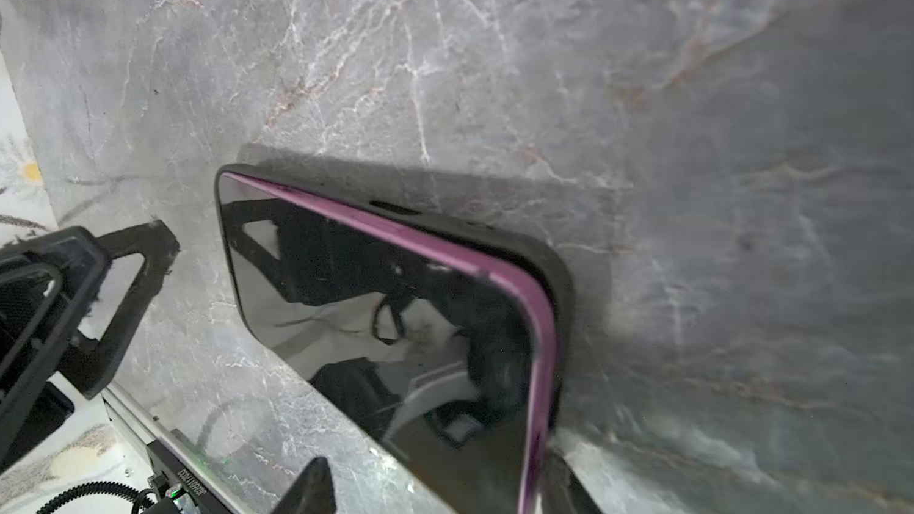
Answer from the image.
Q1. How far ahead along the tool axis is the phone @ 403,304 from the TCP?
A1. ~3.1 cm

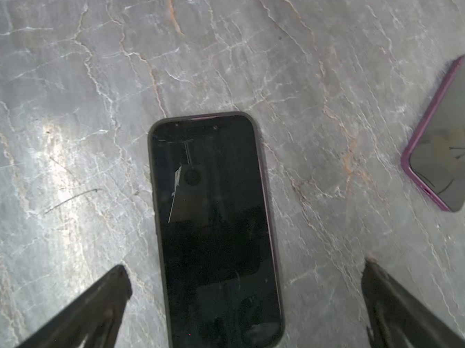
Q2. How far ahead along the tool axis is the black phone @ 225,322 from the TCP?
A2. ~2.7 cm

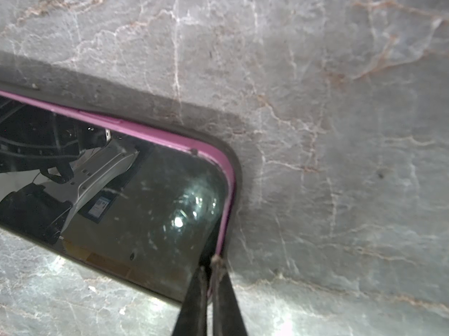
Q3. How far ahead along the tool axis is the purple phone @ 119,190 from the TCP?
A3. ~2.1 cm

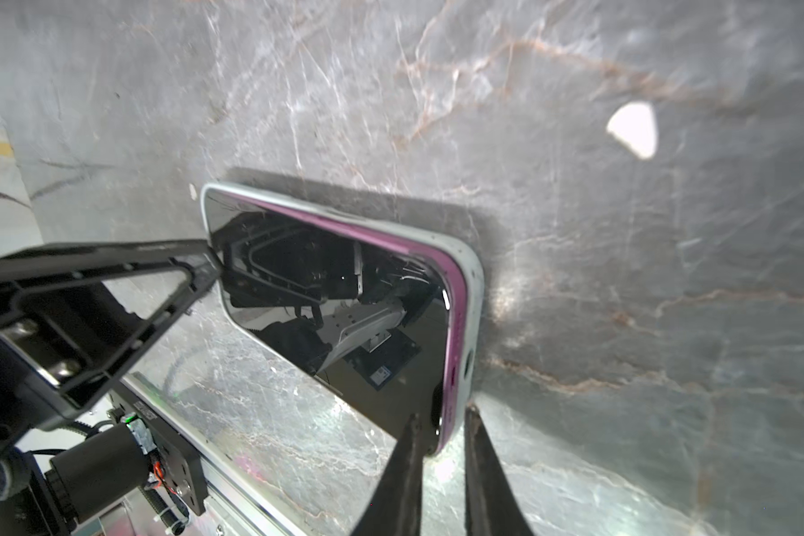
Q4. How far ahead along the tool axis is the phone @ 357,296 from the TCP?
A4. ~3.8 cm

